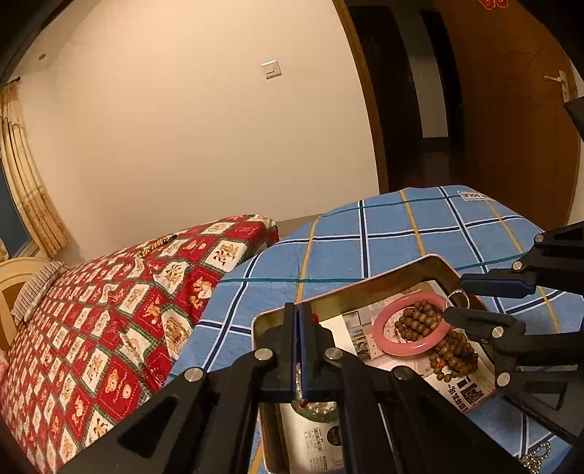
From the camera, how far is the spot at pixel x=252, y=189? I'd estimate 1.351 metres.
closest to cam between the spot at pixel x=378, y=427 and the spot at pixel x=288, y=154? It looks like the spot at pixel x=378, y=427 is nearer.
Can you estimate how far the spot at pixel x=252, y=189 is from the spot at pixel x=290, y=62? ~0.810 metres
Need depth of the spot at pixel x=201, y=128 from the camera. Roughly 1.115 metres from the viewpoint.
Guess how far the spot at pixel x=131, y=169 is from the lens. 1.270 metres from the camera.
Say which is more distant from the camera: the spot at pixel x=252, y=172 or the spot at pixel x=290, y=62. The spot at pixel x=252, y=172 is the farther one.
